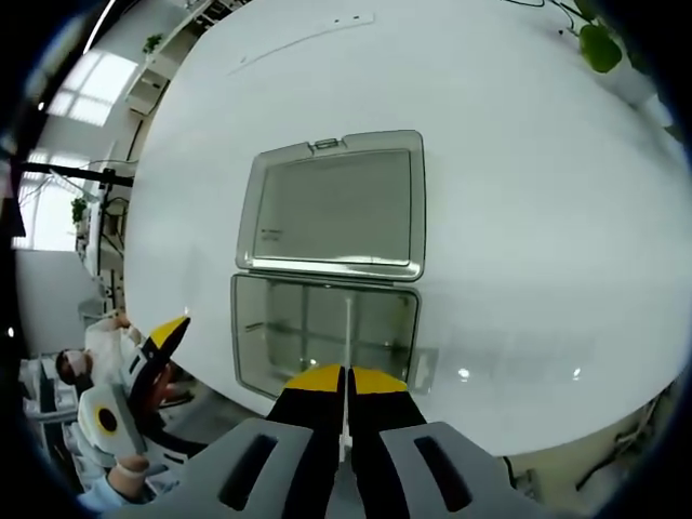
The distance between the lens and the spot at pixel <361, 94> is 19.9 cm.
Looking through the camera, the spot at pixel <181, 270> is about 30.1 cm away.
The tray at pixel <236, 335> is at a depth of 19.4 cm.
